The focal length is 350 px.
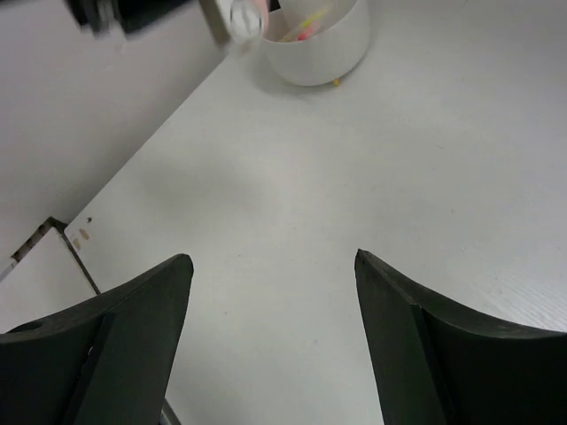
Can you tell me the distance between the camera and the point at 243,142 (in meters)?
0.510

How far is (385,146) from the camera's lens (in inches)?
16.75

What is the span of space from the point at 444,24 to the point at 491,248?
31.9cm

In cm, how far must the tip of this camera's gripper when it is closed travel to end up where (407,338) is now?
7.3

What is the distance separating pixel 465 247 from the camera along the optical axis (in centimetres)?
34.9

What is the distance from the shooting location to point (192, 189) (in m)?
0.508

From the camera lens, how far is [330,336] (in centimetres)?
36.0

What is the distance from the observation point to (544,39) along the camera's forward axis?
1.344 feet

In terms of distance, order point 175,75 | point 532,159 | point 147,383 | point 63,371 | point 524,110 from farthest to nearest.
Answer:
point 175,75
point 524,110
point 532,159
point 147,383
point 63,371

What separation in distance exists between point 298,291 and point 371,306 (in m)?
0.275

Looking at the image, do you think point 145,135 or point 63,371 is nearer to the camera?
point 63,371

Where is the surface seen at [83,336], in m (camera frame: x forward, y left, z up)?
(0.071, 0.041, -0.025)

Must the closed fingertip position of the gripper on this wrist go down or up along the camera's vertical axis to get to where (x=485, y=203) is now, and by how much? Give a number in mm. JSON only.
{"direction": "up", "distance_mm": 31}

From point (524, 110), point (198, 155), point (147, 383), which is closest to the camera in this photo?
point (147, 383)

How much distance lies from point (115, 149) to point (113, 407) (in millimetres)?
597

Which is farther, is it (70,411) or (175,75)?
(175,75)

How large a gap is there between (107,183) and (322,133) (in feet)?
1.208

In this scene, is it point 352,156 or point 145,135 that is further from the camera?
point 145,135

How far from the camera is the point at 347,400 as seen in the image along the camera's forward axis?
33.1cm

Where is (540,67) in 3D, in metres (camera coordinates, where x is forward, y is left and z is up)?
(0.397, -0.293, 0.169)

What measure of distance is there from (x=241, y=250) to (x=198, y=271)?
63 millimetres

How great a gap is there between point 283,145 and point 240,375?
292 millimetres

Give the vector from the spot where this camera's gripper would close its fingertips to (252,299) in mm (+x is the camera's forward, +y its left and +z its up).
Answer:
(258, 33, -79)

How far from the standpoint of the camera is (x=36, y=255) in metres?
0.567

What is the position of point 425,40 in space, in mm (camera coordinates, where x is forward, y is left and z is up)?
(469, -190, 237)

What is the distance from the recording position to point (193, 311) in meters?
0.428

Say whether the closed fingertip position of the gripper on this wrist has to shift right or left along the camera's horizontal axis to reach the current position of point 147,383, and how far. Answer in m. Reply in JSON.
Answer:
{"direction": "left", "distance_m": 0.035}
